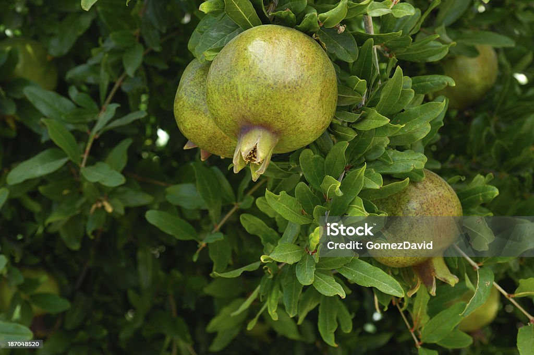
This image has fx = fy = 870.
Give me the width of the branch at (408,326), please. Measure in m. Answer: The branch at (408,326): about 0.003m.
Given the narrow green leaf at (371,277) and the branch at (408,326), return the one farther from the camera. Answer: The more distant is the branch.
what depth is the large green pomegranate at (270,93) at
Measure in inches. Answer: Depth: 19.4in.
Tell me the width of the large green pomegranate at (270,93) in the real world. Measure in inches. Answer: That'd be about 3.0in.
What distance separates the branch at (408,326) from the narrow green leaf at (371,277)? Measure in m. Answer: It comes to 0.110m.
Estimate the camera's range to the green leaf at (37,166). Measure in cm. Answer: Roughly 74.3cm from the viewpoint.
